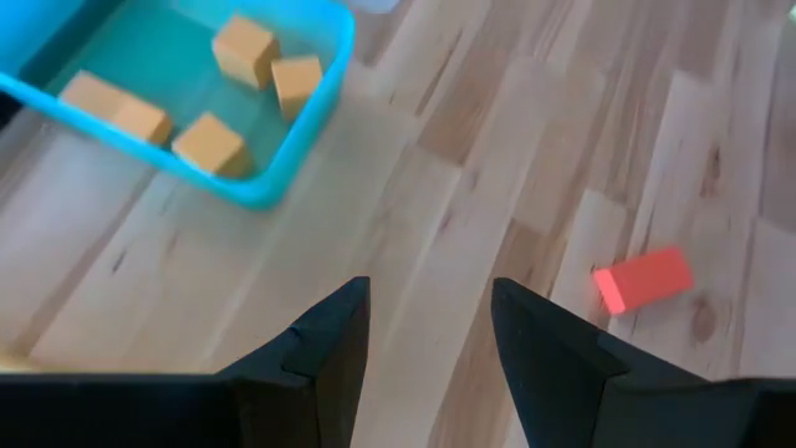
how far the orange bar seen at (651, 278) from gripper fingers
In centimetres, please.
around 22.5 centimetres

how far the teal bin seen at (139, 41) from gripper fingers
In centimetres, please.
around 29.7 centimetres

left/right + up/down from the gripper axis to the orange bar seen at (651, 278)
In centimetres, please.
15.8 centimetres right and 6.8 centimetres down

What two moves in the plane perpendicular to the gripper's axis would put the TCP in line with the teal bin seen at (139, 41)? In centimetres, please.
19.4 centimetres left and 8.2 centimetres up

